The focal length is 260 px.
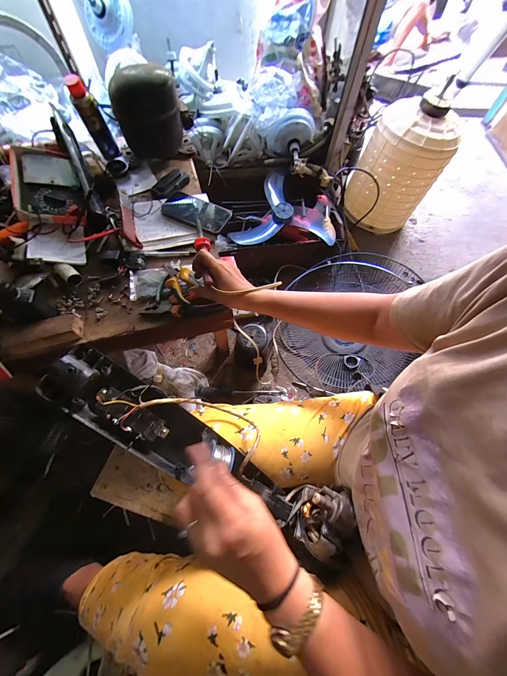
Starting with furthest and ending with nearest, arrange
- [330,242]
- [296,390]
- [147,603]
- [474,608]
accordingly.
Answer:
[330,242], [296,390], [147,603], [474,608]

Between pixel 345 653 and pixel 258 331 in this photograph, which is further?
pixel 258 331

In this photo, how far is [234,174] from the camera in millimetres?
924

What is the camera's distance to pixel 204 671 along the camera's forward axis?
29.0 centimetres

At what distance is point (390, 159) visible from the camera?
2.869ft

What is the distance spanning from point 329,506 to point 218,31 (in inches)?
58.49

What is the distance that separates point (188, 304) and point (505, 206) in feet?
5.006

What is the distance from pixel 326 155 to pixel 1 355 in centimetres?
110.7

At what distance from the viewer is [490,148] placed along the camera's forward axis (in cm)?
142.2

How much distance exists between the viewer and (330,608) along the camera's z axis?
24.6 cm

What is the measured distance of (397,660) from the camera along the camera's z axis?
0.231 m

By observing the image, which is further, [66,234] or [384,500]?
[66,234]

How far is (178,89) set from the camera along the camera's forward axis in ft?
2.763

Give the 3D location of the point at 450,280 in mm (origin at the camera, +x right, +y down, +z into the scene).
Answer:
(207, -60, 276)

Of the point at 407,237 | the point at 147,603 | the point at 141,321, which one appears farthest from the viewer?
the point at 407,237

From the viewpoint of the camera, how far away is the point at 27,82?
803 millimetres

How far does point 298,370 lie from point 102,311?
54.9cm

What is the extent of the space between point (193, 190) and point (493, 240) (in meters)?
1.233

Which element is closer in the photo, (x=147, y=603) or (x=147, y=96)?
(x=147, y=603)

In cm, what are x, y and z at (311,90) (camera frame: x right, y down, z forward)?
(17.9, -76.7, 81.5)

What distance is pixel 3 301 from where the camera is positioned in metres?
0.450

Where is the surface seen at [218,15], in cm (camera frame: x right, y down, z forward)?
(-12.1, -112.5, 91.9)

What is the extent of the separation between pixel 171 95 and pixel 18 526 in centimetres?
108.7
